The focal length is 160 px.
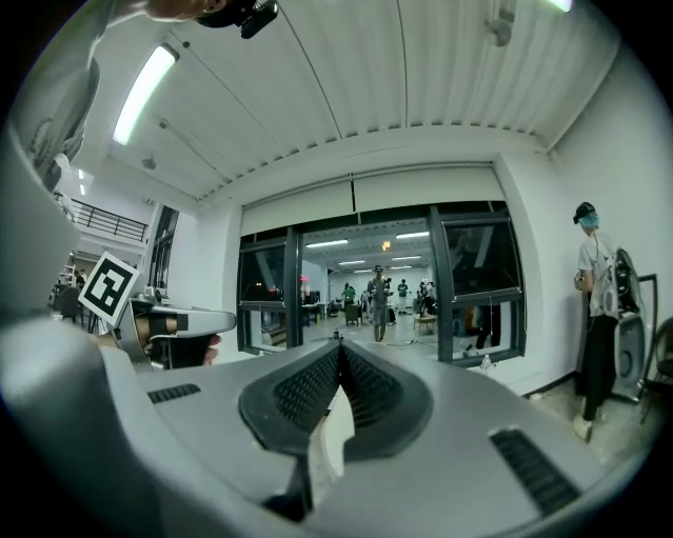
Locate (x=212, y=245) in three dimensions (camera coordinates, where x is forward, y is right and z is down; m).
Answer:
(2.037, -1.869, -0.336)

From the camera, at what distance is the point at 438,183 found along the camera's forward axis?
1.361 metres

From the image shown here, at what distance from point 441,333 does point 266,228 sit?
2.356m

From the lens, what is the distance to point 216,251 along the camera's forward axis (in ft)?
6.491

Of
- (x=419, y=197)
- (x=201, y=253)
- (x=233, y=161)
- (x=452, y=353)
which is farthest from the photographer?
(x=201, y=253)

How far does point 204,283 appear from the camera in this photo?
6.535 feet

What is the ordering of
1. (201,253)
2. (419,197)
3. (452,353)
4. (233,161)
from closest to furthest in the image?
(452,353) → (419,197) → (233,161) → (201,253)

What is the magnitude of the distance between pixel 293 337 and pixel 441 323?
5.215ft

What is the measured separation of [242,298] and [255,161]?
1857mm

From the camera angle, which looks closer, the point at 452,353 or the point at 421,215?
the point at 452,353

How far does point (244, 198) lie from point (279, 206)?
631mm

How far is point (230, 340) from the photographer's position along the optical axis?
1.833m

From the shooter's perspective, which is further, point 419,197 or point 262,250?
point 262,250

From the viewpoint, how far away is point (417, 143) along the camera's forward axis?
1.241 meters

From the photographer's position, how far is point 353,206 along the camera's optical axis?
1.634 m

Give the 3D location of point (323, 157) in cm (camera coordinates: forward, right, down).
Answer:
(153.7, -14.9, -123.7)

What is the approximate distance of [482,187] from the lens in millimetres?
1193

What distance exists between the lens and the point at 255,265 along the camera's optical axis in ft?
6.840

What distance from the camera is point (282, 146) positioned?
1.514m

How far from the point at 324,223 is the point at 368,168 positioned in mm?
856

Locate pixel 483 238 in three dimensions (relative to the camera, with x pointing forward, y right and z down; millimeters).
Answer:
(1240, 1504, -305)

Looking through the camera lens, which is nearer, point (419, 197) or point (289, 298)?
point (419, 197)

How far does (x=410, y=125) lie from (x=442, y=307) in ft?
6.245
